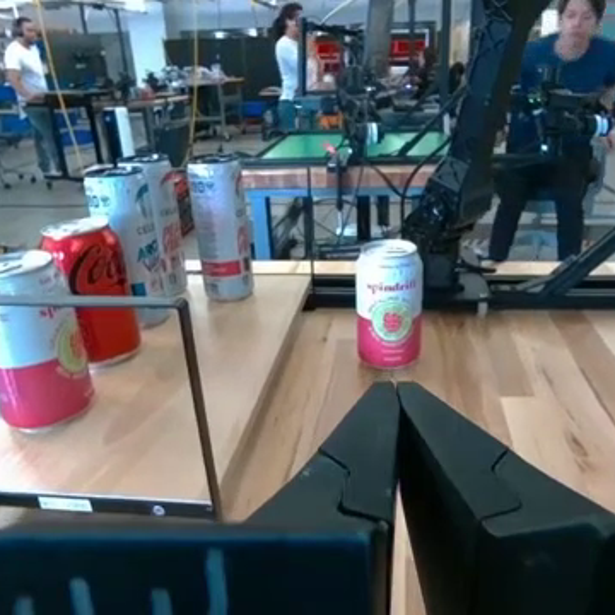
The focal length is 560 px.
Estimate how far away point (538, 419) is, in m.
0.483
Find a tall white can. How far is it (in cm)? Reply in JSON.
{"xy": [163, 178], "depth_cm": 58.4}
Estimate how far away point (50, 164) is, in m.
4.657
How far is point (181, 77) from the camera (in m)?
4.419
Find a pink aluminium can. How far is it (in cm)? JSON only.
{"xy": [390, 265], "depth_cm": 51.9}
